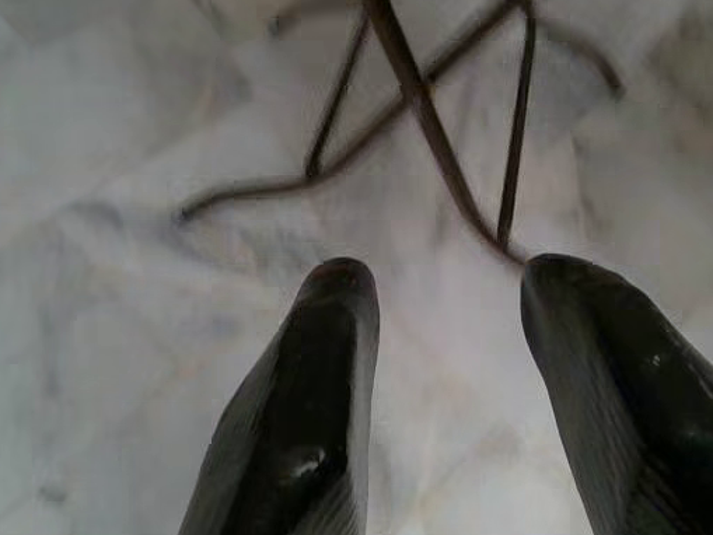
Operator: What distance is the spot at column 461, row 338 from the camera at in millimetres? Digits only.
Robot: 746
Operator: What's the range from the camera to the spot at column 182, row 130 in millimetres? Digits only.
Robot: 892
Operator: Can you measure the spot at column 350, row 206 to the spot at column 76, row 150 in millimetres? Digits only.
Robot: 432
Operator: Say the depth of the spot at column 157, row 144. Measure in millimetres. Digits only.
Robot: 882
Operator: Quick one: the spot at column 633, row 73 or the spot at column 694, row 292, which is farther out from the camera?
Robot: spot at column 633, row 73
